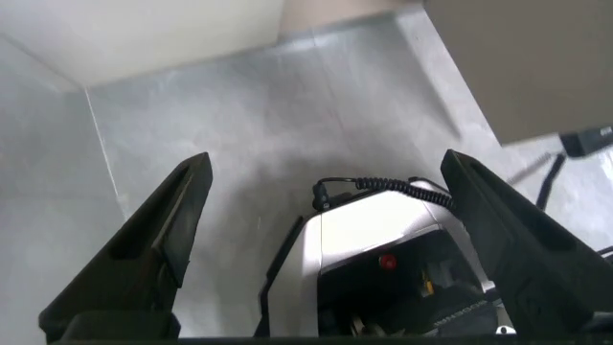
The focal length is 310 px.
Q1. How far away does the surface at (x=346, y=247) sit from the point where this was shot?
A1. The surface at (x=346, y=247) lies at roughly 53.1 cm from the camera.

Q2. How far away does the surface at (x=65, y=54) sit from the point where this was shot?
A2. The surface at (x=65, y=54) lies at roughly 47.8 cm from the camera.

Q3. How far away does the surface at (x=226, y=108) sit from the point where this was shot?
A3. The surface at (x=226, y=108) lies at roughly 75.7 cm from the camera.

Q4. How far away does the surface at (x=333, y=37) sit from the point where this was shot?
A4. The surface at (x=333, y=37) lies at roughly 83.0 cm from the camera.

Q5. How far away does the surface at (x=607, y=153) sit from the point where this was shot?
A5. The surface at (x=607, y=153) lies at roughly 94.5 cm from the camera.

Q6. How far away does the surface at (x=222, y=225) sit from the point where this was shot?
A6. The surface at (x=222, y=225) lies at roughly 73.5 cm from the camera.

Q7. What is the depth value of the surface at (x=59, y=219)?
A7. The z-distance from the camera to the surface at (x=59, y=219) is 47.8 cm.

